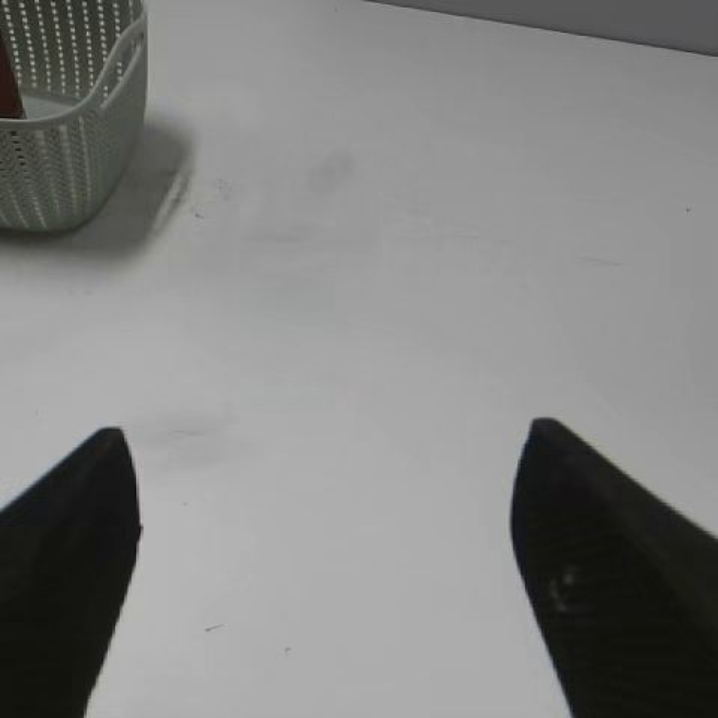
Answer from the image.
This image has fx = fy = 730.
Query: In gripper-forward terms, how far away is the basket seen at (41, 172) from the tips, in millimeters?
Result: 286 mm.
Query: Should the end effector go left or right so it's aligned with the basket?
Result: Left.
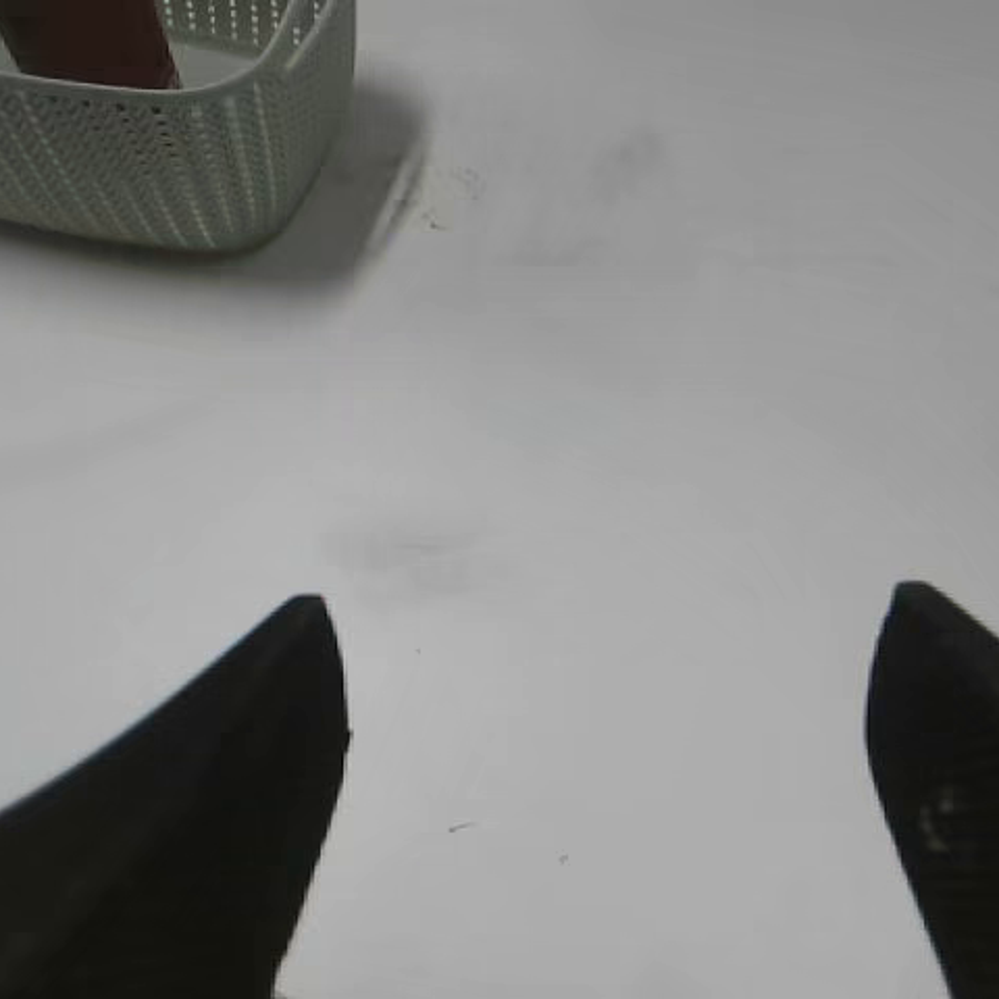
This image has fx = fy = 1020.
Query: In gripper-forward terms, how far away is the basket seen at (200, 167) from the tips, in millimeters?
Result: 273 mm.
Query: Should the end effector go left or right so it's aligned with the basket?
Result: Left.
